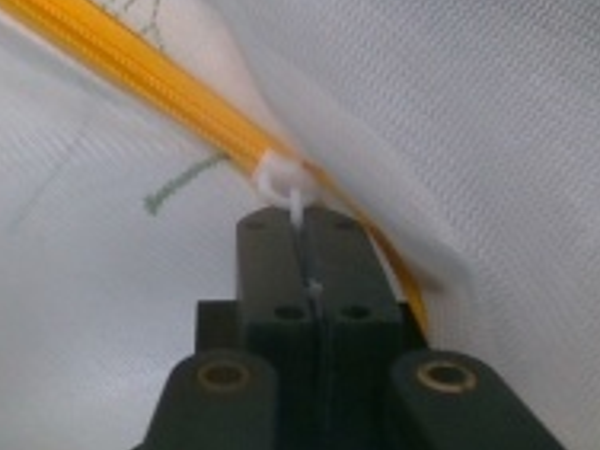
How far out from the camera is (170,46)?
115 mm

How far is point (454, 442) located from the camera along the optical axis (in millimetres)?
62

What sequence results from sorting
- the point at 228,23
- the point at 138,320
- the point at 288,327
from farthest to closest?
1. the point at 138,320
2. the point at 228,23
3. the point at 288,327

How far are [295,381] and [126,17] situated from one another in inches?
2.74

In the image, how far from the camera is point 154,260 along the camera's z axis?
128mm

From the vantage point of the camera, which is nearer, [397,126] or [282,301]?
[282,301]

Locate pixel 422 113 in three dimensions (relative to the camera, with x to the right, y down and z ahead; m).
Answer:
(0.020, -0.018, 0.116)

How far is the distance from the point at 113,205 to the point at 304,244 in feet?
0.158

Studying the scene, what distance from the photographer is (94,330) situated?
0.437 ft

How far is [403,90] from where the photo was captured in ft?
0.382

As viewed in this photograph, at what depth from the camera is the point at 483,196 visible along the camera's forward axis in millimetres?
116

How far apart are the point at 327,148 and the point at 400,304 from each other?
0.093ft

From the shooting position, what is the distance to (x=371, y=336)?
0.078m

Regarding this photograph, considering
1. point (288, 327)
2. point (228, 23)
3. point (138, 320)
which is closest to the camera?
point (288, 327)

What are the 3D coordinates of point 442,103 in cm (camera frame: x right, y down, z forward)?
(2.3, -2.0, 11.6)

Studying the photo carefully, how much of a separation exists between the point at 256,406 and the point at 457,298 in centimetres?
4.7

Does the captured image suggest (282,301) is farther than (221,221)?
No

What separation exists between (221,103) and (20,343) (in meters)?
0.067

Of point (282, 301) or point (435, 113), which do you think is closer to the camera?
point (282, 301)

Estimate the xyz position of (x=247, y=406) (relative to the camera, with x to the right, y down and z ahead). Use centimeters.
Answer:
(-0.5, 1.7, 6.5)

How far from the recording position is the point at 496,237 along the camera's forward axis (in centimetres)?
11.7

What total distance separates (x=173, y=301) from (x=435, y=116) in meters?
0.056

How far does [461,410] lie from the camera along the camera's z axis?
6.7 cm
